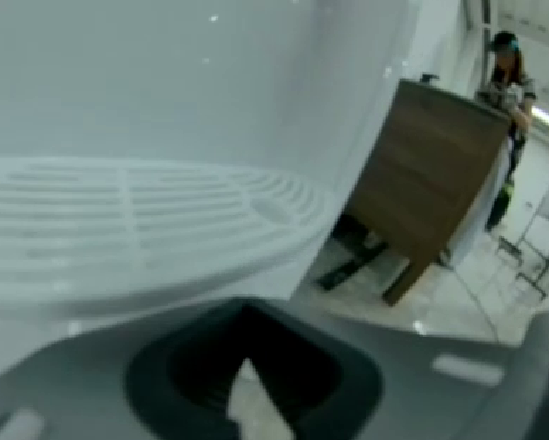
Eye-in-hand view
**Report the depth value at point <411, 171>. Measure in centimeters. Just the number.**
70.1

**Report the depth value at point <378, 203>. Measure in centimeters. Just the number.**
81.3

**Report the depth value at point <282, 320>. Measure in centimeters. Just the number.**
8.8

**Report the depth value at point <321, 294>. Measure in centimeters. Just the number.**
75.7

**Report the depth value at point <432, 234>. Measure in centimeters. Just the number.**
68.2

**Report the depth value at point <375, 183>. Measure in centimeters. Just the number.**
80.5

